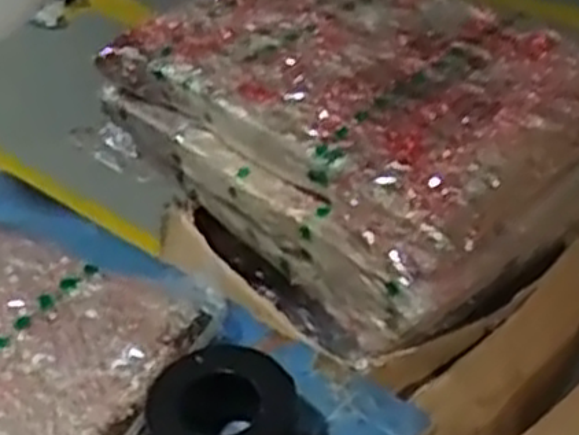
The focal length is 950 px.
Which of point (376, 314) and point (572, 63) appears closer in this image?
point (376, 314)

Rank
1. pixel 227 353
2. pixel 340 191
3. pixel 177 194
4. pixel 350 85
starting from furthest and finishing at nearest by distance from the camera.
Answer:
pixel 177 194, pixel 350 85, pixel 340 191, pixel 227 353

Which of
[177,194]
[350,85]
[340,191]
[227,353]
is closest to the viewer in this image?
[227,353]

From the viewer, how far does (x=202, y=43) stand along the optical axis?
1.145 m

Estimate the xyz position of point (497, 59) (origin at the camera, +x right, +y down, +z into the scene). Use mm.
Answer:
(239, -181, 1104)

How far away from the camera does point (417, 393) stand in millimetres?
984

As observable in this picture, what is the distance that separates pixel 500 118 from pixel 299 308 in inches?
15.26

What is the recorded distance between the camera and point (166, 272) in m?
1.001

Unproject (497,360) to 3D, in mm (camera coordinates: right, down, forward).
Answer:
(228, 156, 1040)

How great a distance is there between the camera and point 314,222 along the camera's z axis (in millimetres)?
962

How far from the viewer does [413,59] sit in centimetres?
110.5

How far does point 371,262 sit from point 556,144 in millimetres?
232

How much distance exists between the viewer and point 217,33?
115.7 cm

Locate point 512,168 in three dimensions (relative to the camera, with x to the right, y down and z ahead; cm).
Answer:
(21.6, -4.8, 92.6)

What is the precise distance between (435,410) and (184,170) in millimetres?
393

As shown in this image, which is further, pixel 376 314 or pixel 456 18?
pixel 456 18

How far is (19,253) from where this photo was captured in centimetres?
95.5

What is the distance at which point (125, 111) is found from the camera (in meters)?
1.184

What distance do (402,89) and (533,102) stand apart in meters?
0.138

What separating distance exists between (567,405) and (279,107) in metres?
0.754

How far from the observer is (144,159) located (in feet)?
3.944

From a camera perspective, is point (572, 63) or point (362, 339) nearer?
point (362, 339)

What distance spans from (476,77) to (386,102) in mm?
123
